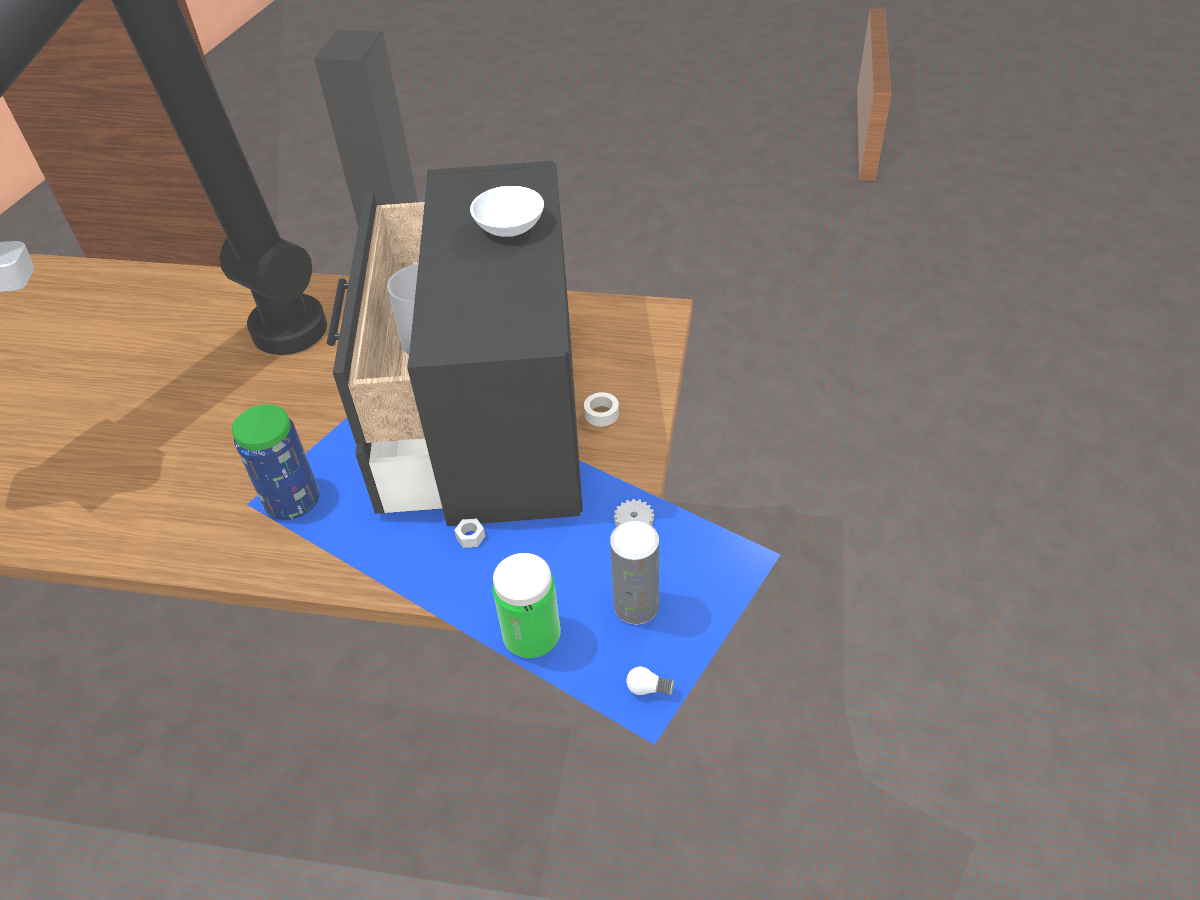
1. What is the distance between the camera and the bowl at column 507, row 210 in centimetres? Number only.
125
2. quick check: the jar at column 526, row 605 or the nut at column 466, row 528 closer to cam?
jar
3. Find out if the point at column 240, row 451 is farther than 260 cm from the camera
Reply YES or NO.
NO
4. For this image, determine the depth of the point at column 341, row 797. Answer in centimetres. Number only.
184
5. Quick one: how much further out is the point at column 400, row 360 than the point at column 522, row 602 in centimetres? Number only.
22
